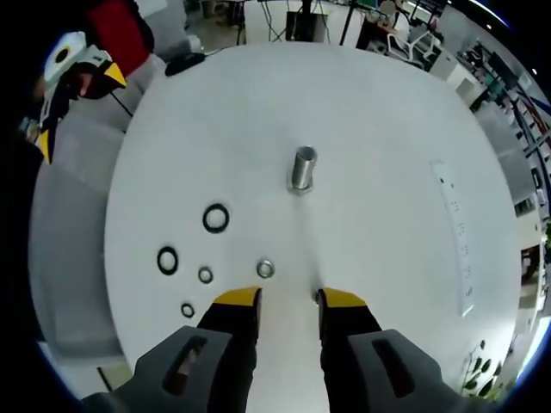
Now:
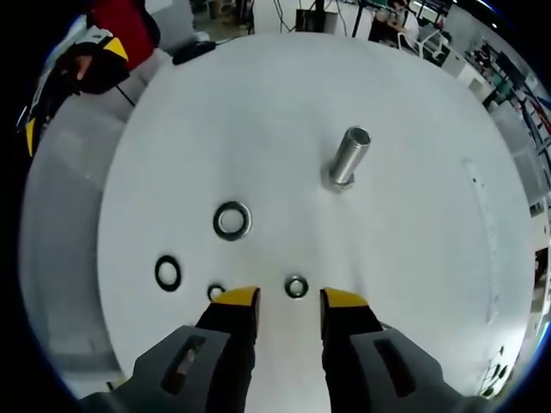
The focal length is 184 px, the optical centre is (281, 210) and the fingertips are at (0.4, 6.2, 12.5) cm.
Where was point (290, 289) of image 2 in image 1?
[260, 271]
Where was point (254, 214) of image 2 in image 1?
[232, 213]
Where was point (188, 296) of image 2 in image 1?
[183, 278]
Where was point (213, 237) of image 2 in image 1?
[203, 231]
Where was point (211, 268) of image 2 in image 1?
[201, 255]
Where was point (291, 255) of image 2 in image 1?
[262, 245]
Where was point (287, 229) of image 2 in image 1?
[258, 225]
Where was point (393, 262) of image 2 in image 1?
[350, 255]
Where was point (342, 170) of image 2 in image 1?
[300, 178]
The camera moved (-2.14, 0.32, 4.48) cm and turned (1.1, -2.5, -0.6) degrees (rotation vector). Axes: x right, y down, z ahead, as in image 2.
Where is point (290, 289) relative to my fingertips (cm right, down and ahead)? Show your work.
Same point in image 1: (260, 271)
Lens distortion: too large to triangulate
Estimated depth ~ 13.8 cm
Right of the camera ~ 0.7 cm
Down from the camera ~ 6.4 cm
From the fingertips = (right, down, depth) - fingertips = (0.7, 6.4, 13.8) - (0.4, 6.2, 12.5) = (0.3, 0.2, 1.3) cm
Between the fingers? maybe
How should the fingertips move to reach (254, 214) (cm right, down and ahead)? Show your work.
Same point in image 1: (232, 213)
Lens distortion: small
Without the rotation = (232, 213) rotated by (-1.1, 2.5, 0.6) degrees = (240, 216)
Disparity in x = 240 - 254 = -14 px
Pixels from centre = 240 - 281 = -41 px
Depth = (focal length * move right - pixels from centre * move ahead) / disparity = (184 * (-2.14) - (-41) * 4.48) / (-14) = (-393.76 - (-183.68)) / (-14) = -210.08 / (-14) = 15.0 cm
Right of the camera = (x - centre x) * depth / focal length = (254 - 281) * 15.0 / 184 = -2.2 cm
Down from the camera = (y - centre y) * depth / focal length = (214 - 210) * 15.0 / 184 = 0.3 cm
From the fingertips = (right, down, depth) - fingertips = (-2.2, 0.3, 15.0) - (0.4, 6.2, 12.5) = (-2.6, -5.9, 2.5) cm
Between the fingers? no
